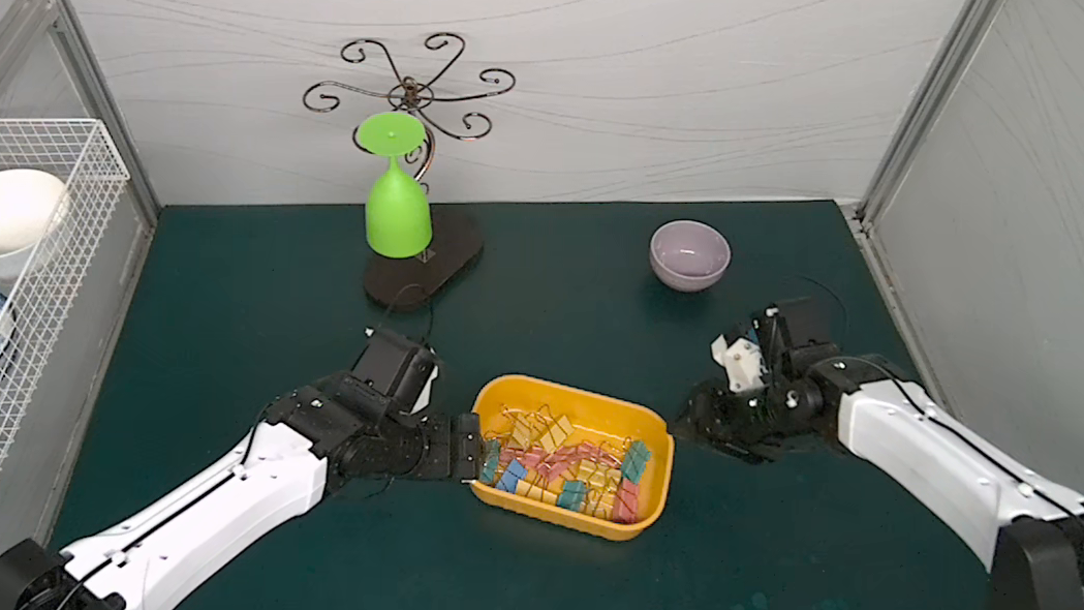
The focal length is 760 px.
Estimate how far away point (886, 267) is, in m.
1.244
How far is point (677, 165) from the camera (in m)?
1.216
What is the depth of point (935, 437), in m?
0.552
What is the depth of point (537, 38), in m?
1.012
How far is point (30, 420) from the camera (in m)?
0.636
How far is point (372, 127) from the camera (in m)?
0.852
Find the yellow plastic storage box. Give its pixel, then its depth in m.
(595, 464), 0.906 m
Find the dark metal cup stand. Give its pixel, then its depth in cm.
(458, 243), 118.3 cm
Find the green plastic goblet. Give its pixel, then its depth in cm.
(399, 206), 91.4 cm
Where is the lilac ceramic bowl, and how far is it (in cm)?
(686, 253), 114.5 cm
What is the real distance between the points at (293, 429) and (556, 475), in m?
0.444
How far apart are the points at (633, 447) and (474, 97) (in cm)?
47.1
